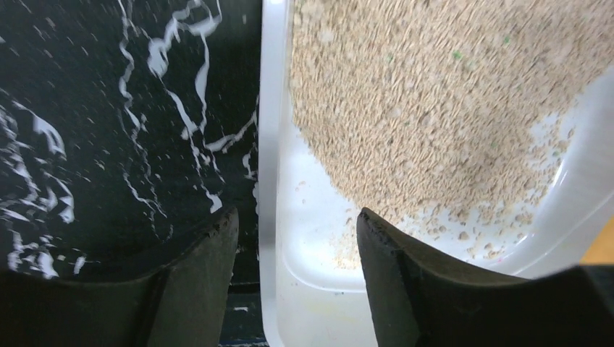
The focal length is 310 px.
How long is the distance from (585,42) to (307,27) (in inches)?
7.03

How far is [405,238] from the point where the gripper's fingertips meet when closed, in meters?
0.06

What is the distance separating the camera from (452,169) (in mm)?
236

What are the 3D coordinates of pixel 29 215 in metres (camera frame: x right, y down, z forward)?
(-0.194, 0.027, 0.220)

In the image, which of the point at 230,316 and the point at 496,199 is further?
the point at 230,316

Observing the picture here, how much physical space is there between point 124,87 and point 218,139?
6.5 centimetres

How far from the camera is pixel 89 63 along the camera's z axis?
18.5 centimetres

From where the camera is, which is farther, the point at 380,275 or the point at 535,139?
the point at 535,139

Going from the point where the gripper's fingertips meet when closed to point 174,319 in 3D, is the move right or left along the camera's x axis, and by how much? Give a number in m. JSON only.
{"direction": "left", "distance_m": 0.030}

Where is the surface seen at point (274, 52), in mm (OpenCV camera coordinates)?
(-16, -76, 190)

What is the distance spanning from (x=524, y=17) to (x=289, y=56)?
0.482 feet

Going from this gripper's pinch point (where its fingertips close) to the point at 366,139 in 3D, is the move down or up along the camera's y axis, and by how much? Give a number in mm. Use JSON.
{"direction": "up", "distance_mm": 44}

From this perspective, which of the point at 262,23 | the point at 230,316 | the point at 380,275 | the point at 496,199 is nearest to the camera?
the point at 380,275

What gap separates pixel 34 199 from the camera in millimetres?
216

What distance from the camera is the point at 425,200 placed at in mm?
252

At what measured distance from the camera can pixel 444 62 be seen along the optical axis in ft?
0.65

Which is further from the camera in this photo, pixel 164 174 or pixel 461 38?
pixel 164 174

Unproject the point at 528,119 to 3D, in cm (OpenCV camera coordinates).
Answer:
(16.2, -4.1, 22.0)

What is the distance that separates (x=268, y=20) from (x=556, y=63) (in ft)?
0.62

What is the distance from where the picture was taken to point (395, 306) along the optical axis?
9.1 cm

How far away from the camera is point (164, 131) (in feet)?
0.69

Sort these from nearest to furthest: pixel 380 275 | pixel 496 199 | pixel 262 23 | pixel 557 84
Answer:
1. pixel 380 275
2. pixel 262 23
3. pixel 557 84
4. pixel 496 199

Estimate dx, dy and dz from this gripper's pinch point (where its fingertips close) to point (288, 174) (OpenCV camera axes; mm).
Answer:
(-7, -19, 79)

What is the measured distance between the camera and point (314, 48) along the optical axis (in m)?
0.19

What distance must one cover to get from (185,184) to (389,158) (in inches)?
5.89

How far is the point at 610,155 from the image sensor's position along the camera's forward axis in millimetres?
238

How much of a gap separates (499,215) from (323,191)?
0.16 meters
